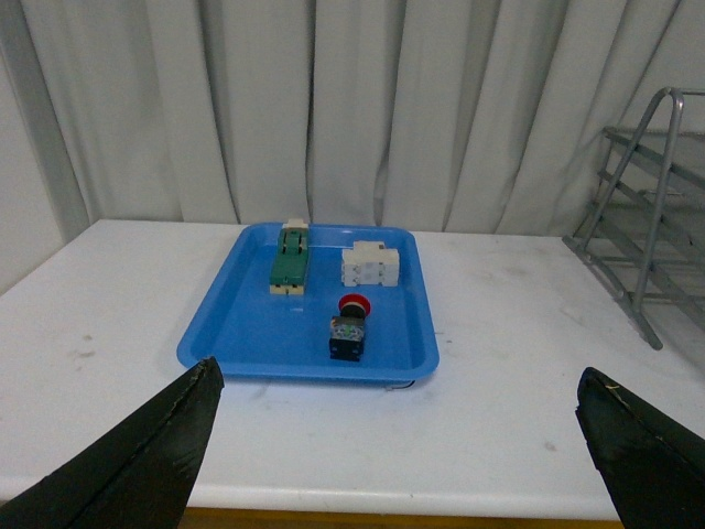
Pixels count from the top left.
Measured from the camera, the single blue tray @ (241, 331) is 508 mm away.
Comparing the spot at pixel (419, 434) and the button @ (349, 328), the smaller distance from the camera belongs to the spot at pixel (419, 434).
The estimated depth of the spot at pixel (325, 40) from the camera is 566 mm.
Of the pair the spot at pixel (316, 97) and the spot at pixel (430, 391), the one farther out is the spot at pixel (316, 97).
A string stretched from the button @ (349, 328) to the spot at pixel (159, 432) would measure 397 mm.
